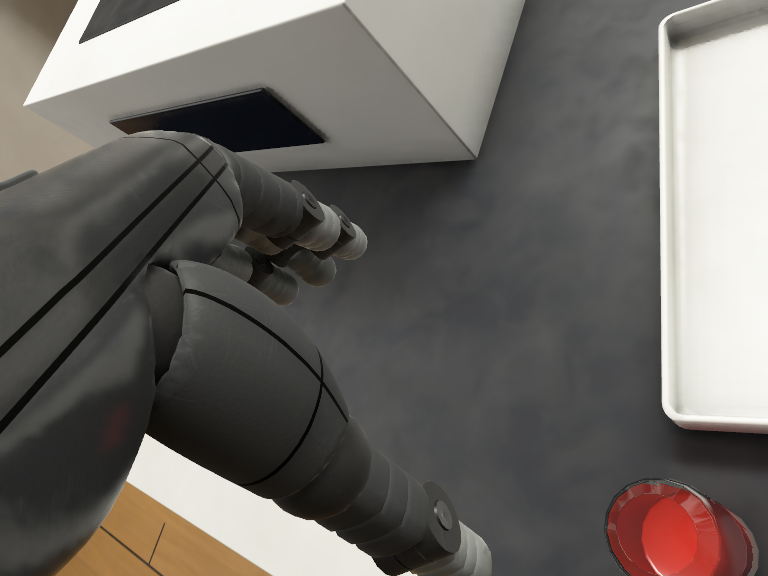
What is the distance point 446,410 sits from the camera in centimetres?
41.0

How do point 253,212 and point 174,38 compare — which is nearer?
point 253,212

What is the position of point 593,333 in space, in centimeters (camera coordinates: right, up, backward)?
(13.4, -2.9, -36.9)

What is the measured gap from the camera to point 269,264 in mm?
184

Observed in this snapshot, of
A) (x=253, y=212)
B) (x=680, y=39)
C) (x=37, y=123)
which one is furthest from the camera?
(x=37, y=123)

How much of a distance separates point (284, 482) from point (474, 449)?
31.9 cm

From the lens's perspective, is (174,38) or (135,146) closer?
(135,146)

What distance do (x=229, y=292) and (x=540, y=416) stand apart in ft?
1.06

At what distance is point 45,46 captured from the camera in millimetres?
2958

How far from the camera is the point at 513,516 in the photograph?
355mm

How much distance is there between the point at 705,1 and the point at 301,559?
498 mm

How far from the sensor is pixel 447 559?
0.367ft

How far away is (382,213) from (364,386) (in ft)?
0.53

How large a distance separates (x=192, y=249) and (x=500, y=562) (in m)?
0.33

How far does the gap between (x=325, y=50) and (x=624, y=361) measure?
287mm

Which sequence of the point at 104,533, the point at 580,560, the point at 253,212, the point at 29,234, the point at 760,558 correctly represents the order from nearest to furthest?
1. the point at 29,234
2. the point at 253,212
3. the point at 760,558
4. the point at 580,560
5. the point at 104,533

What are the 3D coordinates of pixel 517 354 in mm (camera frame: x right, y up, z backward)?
(91, -46, -394)

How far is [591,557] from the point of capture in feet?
1.06

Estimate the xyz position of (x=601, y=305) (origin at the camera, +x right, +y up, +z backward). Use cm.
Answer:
(14.1, -1.1, -37.3)

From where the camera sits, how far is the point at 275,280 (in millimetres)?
183

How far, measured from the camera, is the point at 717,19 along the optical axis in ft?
1.28

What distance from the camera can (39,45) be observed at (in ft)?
9.63

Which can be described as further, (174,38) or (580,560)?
(174,38)
